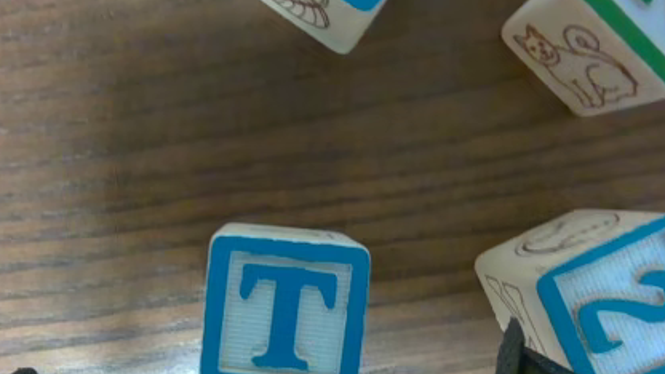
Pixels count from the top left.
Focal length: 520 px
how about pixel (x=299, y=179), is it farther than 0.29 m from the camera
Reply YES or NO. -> NO
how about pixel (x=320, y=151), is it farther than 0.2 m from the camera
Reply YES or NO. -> NO
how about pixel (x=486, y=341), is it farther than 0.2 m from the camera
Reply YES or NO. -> NO
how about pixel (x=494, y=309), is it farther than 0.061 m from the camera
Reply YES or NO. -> YES
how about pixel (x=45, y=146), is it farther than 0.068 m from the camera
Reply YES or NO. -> YES
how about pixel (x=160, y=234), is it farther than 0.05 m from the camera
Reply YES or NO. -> YES
